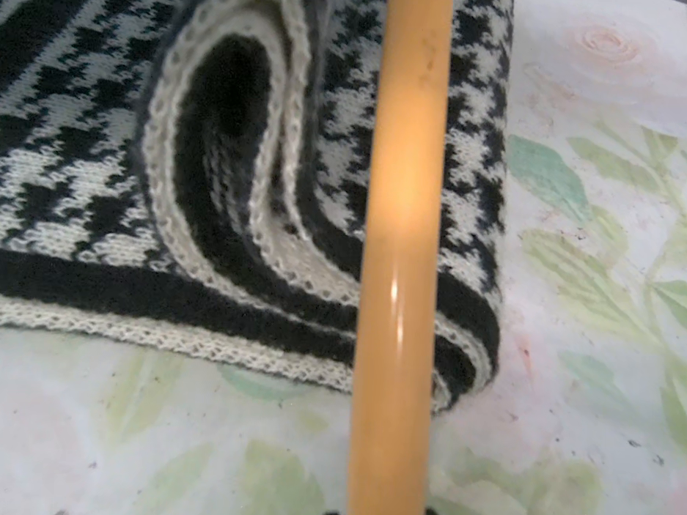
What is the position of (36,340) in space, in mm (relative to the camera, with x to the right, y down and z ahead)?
(-94, 24, 156)

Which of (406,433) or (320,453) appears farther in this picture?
(320,453)

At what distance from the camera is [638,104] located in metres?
0.264

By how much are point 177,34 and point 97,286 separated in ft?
0.270

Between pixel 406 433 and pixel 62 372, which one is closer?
pixel 406 433

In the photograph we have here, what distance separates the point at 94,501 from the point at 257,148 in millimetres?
99

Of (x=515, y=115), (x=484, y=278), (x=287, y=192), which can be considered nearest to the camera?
(x=287, y=192)

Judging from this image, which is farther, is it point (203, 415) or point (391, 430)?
point (203, 415)

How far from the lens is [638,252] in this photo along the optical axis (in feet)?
0.671

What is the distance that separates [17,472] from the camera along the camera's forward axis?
136 millimetres

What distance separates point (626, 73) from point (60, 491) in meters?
0.323

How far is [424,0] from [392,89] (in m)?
0.016

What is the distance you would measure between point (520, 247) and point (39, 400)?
17.3 centimetres

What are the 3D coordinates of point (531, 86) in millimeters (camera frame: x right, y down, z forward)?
(103, -86, 262)

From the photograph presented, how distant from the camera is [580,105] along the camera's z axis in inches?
10.16

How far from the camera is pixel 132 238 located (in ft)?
0.501

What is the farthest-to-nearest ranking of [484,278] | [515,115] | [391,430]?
[515,115]
[484,278]
[391,430]

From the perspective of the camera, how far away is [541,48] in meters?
0.284

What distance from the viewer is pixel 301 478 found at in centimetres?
14.2

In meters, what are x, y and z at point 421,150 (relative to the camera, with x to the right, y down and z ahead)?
(0.013, -0.016, 0.077)

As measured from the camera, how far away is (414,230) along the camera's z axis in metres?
0.075

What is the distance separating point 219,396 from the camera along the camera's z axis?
0.152m
